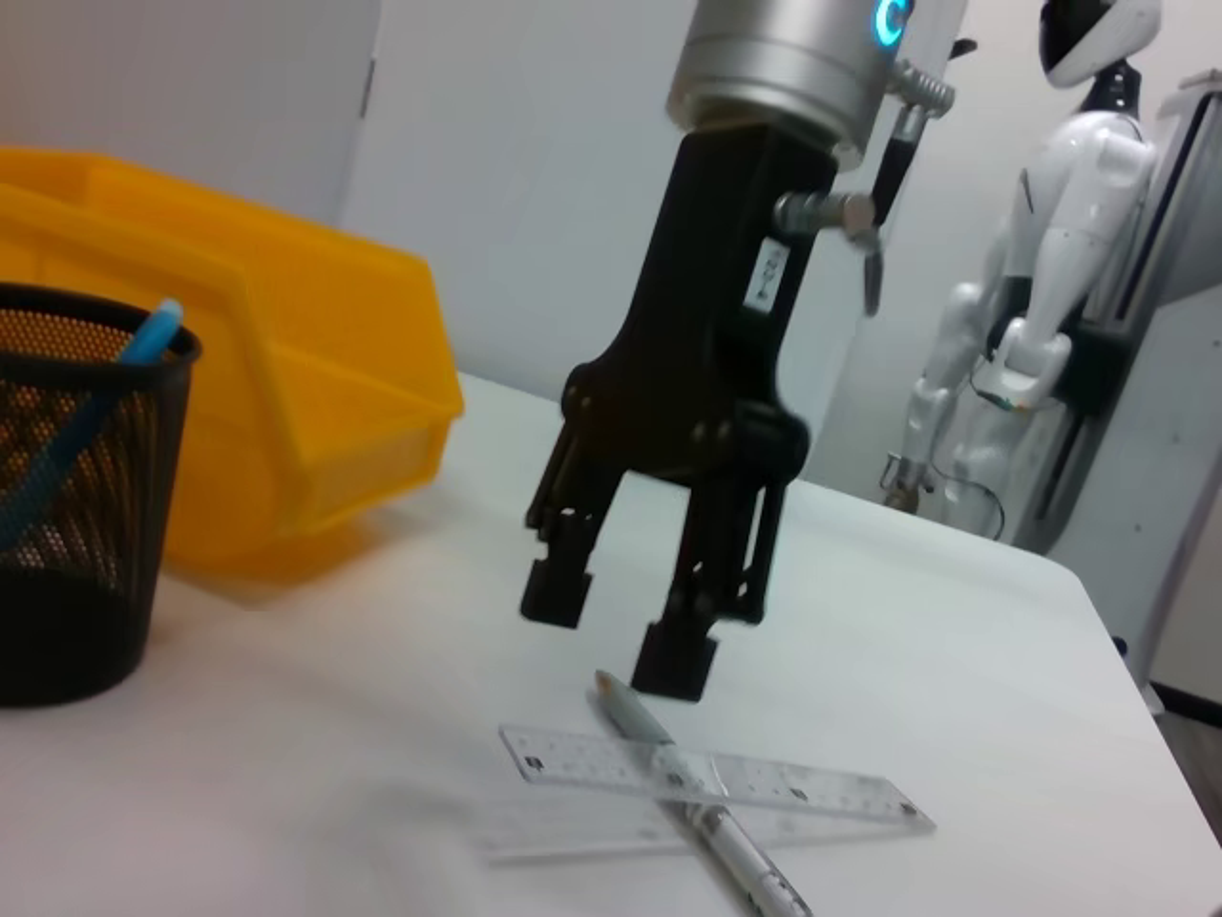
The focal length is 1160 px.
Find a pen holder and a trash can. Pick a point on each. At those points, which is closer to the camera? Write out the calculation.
Pen holder: at (77, 518), depth ~ 32.8 cm
Trash can: at (289, 440), depth ~ 41.2 cm
Comparison: 32.8 < 41.2
Closer to the camera: pen holder
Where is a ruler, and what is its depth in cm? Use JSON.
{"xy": [575, 759], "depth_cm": 35.0}
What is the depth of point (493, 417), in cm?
77.4
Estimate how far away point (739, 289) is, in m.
0.30
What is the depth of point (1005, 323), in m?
1.96
